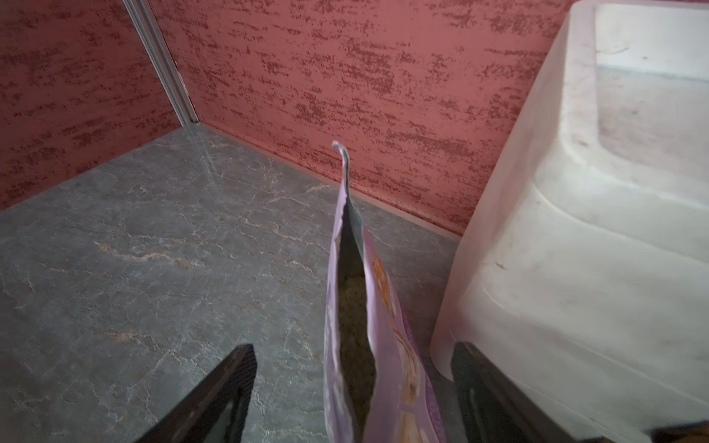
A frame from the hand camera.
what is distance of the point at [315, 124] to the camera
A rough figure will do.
Looks like 46 centimetres.
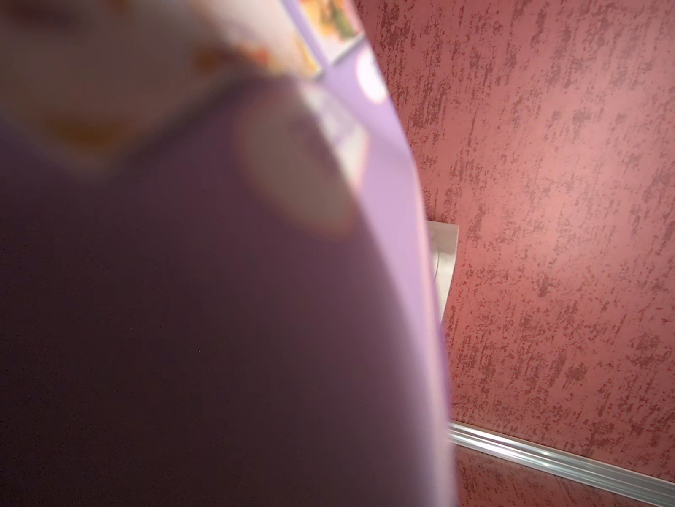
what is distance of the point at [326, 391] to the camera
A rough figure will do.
Looks like 5 centimetres.
